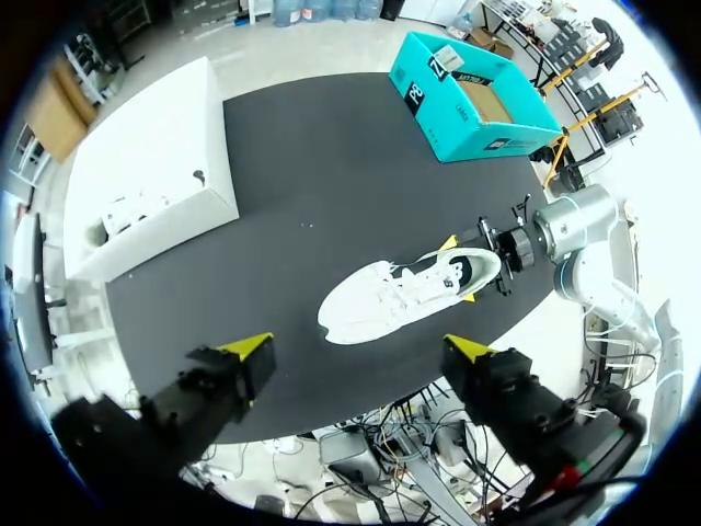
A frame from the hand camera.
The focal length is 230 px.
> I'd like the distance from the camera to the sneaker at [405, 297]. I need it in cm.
30.2 centimetres
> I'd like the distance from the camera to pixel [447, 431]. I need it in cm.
80.9 centimetres
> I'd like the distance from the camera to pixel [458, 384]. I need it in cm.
8.3 centimetres
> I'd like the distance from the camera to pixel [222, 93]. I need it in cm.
37.1 centimetres
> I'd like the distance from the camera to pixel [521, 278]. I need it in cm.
45.4 centimetres
